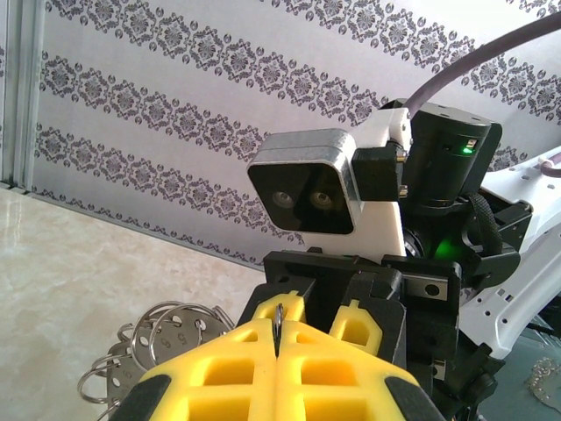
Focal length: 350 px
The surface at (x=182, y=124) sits 0.648 metres from the camera.
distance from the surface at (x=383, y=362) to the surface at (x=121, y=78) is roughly 0.681 metres
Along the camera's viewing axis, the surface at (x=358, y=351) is 0.074 metres out.
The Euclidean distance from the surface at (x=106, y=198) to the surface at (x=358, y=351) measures 0.738 metres.
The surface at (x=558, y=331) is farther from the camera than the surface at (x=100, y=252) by 0.246 metres.
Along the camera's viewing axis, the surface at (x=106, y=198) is 0.711 metres out.
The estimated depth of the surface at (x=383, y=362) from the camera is 0.069 metres.
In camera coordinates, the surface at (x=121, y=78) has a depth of 0.617 metres.
